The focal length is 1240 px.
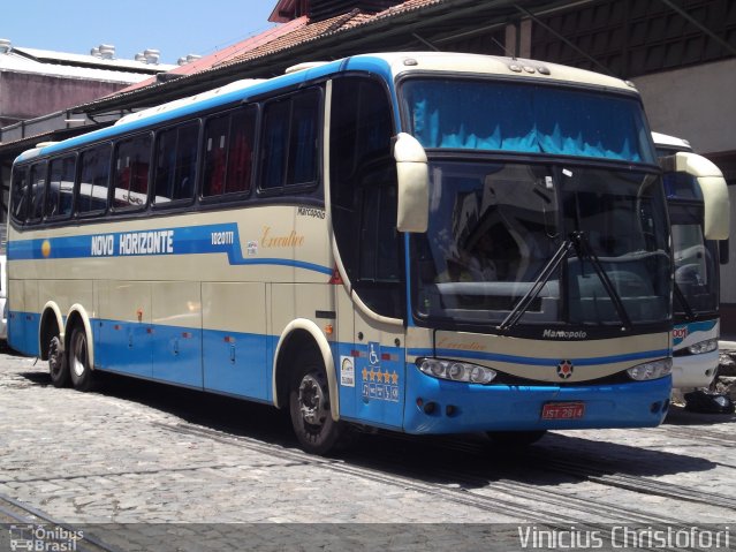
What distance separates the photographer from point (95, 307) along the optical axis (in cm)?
1638

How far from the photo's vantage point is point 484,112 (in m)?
9.97

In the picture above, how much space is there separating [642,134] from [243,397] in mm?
4630

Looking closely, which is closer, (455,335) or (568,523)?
(568,523)

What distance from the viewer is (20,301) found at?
1921 cm

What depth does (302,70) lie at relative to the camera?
11571 millimetres

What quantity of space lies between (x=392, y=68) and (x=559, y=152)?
1.51 metres

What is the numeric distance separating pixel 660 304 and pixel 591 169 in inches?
49.4

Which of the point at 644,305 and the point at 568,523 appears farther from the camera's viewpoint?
the point at 644,305

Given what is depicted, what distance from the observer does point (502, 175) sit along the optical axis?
972cm

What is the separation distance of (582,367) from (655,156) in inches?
82.3

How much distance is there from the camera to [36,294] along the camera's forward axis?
18502mm

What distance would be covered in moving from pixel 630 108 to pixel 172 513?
5.23 meters

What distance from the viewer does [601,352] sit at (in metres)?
9.83

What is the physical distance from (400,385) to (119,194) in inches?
281

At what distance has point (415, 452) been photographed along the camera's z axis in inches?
454

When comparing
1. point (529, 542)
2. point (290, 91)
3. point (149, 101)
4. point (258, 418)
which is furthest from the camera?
point (149, 101)

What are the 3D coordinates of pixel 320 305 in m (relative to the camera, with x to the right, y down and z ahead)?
(-0.41, 0.26, 10.87)

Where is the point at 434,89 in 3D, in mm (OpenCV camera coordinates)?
(533, -1489, 9890)

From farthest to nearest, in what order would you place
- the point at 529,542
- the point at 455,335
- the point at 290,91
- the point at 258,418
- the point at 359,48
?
the point at 359,48 > the point at 258,418 > the point at 290,91 > the point at 455,335 > the point at 529,542

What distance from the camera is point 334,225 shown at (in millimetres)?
10617

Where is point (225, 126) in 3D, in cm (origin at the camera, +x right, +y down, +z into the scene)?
(-149, -156, 1289)

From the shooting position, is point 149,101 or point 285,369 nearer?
point 285,369
